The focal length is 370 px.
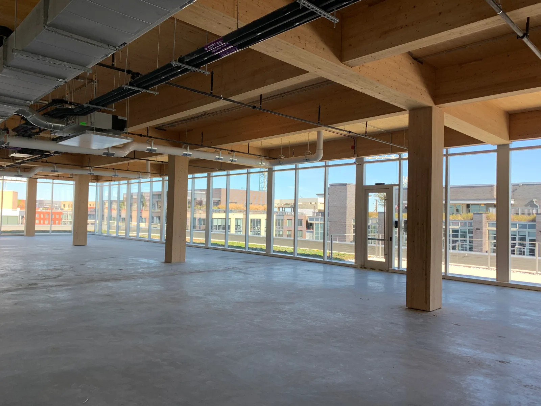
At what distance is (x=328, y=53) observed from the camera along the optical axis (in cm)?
495

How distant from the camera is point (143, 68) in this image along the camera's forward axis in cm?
677

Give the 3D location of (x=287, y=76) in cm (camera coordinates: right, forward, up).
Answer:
(26, 570, 194)

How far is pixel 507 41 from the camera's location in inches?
221

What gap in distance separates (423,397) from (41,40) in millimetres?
4716

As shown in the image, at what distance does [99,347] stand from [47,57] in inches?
126

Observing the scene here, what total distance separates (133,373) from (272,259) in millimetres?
10237

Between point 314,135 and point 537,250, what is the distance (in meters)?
6.66

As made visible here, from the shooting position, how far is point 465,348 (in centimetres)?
468

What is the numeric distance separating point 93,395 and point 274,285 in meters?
5.69

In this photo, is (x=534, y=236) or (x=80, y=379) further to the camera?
(x=534, y=236)

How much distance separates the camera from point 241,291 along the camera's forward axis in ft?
25.4

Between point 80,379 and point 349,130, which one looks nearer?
point 80,379

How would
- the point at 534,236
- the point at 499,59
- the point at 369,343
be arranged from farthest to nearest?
the point at 534,236 → the point at 499,59 → the point at 369,343

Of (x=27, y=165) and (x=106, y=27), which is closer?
(x=106, y=27)

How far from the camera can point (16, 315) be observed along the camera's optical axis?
5605 millimetres

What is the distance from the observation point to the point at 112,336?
4.74 meters

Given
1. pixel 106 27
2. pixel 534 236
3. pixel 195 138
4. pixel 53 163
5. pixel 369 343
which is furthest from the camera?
pixel 53 163

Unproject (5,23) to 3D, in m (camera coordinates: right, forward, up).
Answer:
(-3.63, 5.10, 2.46)

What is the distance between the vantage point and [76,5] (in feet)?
9.32

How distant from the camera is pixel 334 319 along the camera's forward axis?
228 inches

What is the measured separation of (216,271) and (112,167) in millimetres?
10998

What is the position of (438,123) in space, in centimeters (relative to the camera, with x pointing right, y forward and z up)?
(307, 681, 146)
